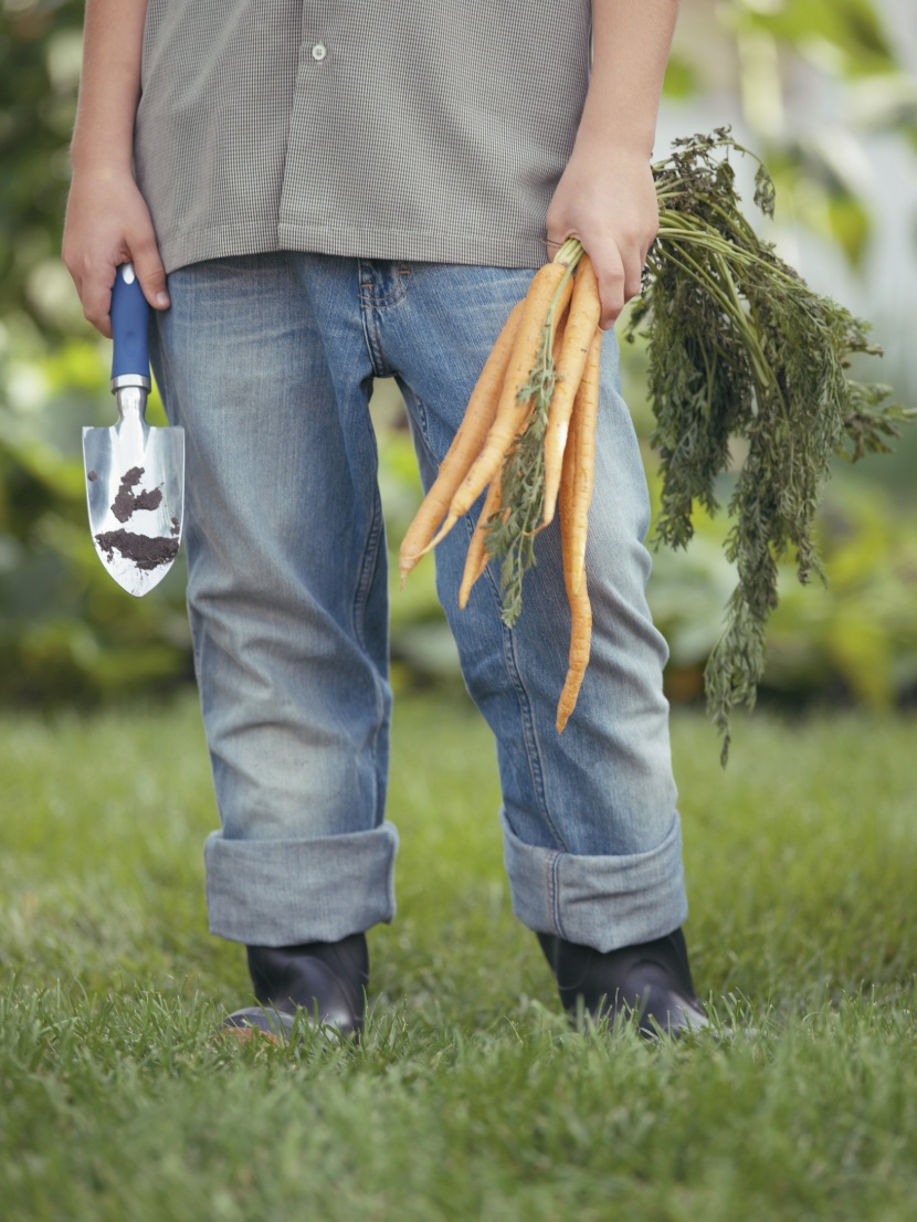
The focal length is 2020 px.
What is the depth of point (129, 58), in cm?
170.5
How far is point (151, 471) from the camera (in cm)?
167.1
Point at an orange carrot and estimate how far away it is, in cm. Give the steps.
Location: (512, 388)
Opposite edges: (438, 541), (560, 263)
Span in pixels = √((560 − 438)² + (541 − 263)²) = 304 px
Physical span ≈ 23.1 cm
Depth = focal length × physical span ÷ span in pixels = 2020 × 23.1 ÷ 304 = 153.5 cm
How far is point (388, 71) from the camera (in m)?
1.583
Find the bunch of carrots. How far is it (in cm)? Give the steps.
Location: (528, 452)
Opposite edges: (558, 730), (565, 243)
Span in pixels = √((565 − 558)² + (730 − 243)²) = 487 px
Physical span ≈ 37.3 cm
Depth = focal length × physical span ÷ span in pixels = 2020 × 37.3 ÷ 487 = 154.7 cm
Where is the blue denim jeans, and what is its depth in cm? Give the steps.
Location: (329, 610)
Opposite edges: (251, 257), (535, 928)
Span in pixels = √((535 − 251)² + (928 − 257)²) = 729 px
Physical span ≈ 60.7 cm
Depth = focal length × physical span ÷ span in pixels = 2020 × 60.7 ÷ 729 = 168.2 cm
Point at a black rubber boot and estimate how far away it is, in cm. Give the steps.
Location: (629, 982)
Opposite edges: (548, 961), (699, 1002)
Span in pixels = √((699 − 548)² + (1002 − 961)²) = 156 px
Physical span ≈ 13.1 cm
Depth = focal length × physical span ÷ span in pixels = 2020 × 13.1 ÷ 156 = 169.6 cm
